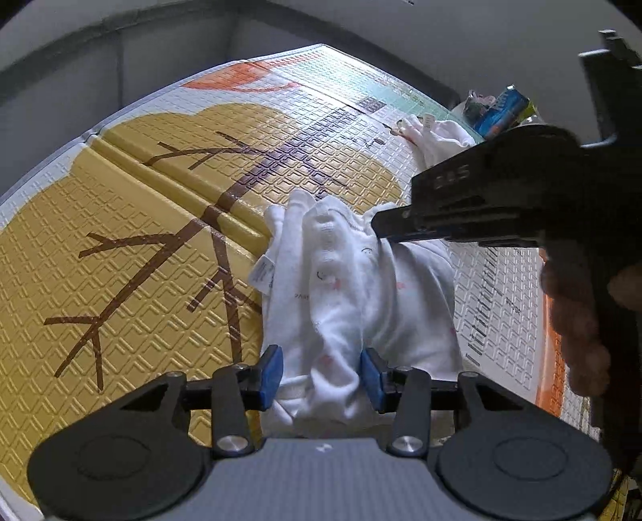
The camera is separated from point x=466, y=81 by 974 millimeters.
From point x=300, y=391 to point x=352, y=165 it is 241 millimeters.
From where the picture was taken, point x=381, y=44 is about 1004 millimeters away.
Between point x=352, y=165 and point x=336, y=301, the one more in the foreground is point x=336, y=301.
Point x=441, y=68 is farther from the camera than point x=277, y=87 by 627 millimeters.
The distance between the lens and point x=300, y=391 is 147 millimeters.
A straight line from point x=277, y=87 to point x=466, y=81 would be 1108 millimeters long.
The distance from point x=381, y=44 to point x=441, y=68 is 284 millimeters.
